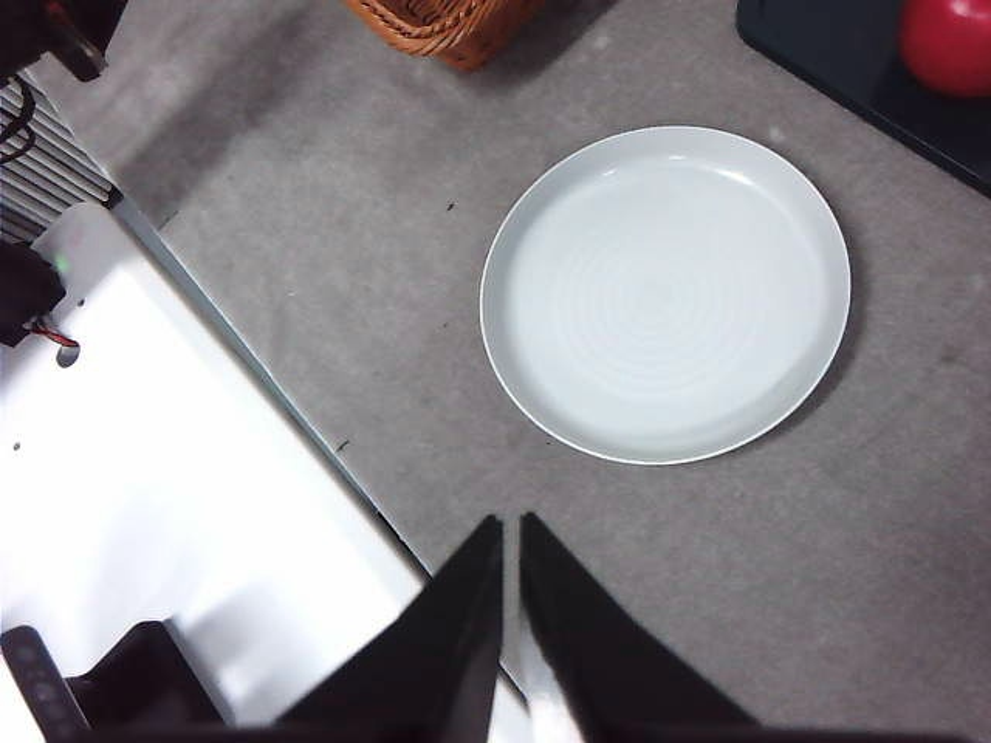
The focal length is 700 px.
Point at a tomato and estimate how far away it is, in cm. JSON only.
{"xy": [945, 37], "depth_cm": 31.6}
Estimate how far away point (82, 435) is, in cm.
45.8
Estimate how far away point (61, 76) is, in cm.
57.2
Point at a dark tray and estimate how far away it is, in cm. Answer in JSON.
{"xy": [838, 45], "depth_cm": 38.2}
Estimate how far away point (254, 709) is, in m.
0.37
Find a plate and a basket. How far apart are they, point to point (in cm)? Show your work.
Plate: pixel (666, 279), depth ≈ 37.4 cm
Basket: pixel (462, 31), depth ≈ 39.1 cm
Difference across the image ≈ 17.8 cm
Depth difference = 39.1 - 37.4 = 1.7 cm
Distance = √(difference across the image² + depth difference²) = √(17.8² + 1.7²) = 17.9 cm
